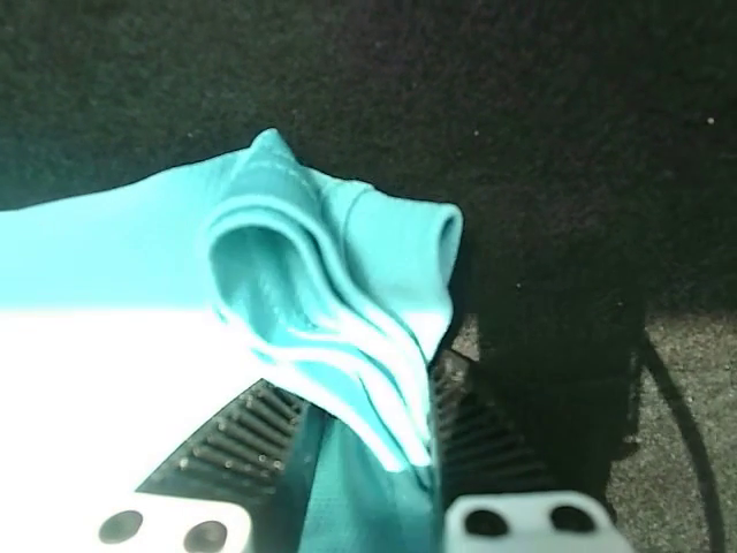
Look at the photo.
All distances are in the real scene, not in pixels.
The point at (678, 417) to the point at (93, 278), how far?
about 0.132 meters
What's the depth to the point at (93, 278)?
about 0.114 meters
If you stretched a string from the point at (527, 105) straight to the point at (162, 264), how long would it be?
about 0.080 meters
